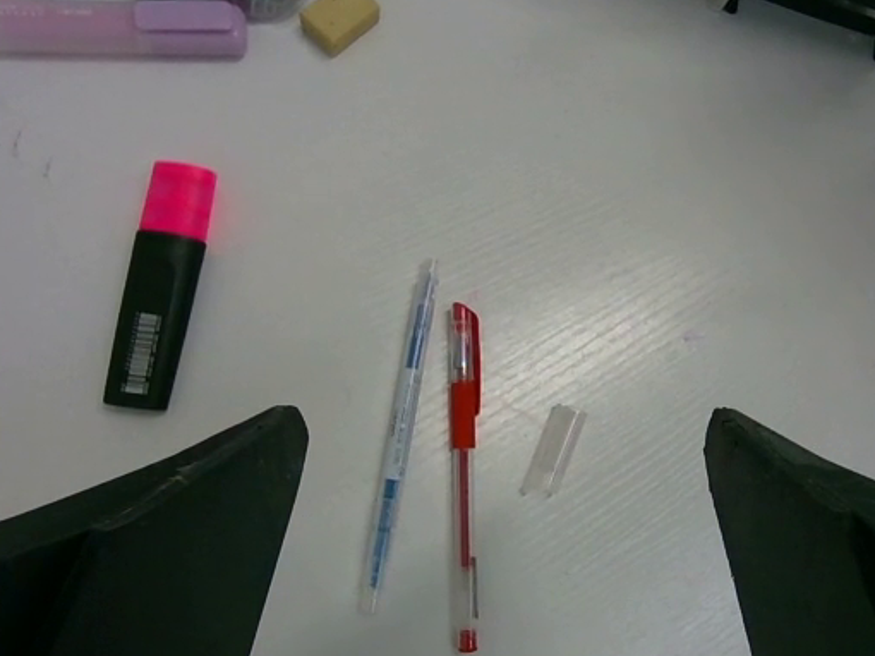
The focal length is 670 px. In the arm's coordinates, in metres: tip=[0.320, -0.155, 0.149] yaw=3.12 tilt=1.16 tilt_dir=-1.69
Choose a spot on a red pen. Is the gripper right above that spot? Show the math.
Red pen: at (464, 347)
Where the gripper would land: (441, 472)
Error right in the picture ≈ 0.008 m
Error up in the picture ≈ 0.054 m
Picture right, in the arm's axes = (cos(yaw), sin(yaw)) = (cos(3.12), sin(3.12)) = (-1.000, 0.022)
Picture up, in the arm's axes = (-sin(yaw), cos(yaw)) = (-0.022, -1.000)
Move = error right × picture right + error up × picture up = 0.008 × (-1.000, 0.022) + 0.054 × (-0.022, -1.000) = (-0.009, -0.054) m
Target = tip + move = (0.320, -0.155) + (-0.009, -0.054) = (0.311, -0.209) m
Length of the move = √((-0.009)² + (-0.054)²) = 0.055 m
Lined up (within 0.02 m)? 0.055 ≥ 0.02, so no
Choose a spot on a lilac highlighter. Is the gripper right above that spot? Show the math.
Lilac highlighter: at (11, 24)
Where the gripper would land: (441, 472)
Error right in the picture ≈ -0.193 m
Error up in the picture ≈ 0.185 m
Picture right, in the arm's axes = (cos(yaw), sin(yaw)) = (cos(3.12), sin(3.12)) = (-1.000, 0.022)
Picture up, in the arm's axes = (-sin(yaw), cos(yaw)) = (-0.022, -1.000)
Move = error right × picture right + error up × picture up = -0.193 × (-1.000, 0.022) + 0.185 × (-0.022, -1.000) = (0.189, -0.189) m
Target = tip + move = (0.320, -0.155) + (0.189, -0.189) = (0.509, -0.344) m
Length of the move = √(0.189² + (-0.189)²) = 0.267 m
Lined up (within 0.02 m)? 0.267 ≥ 0.02, so no
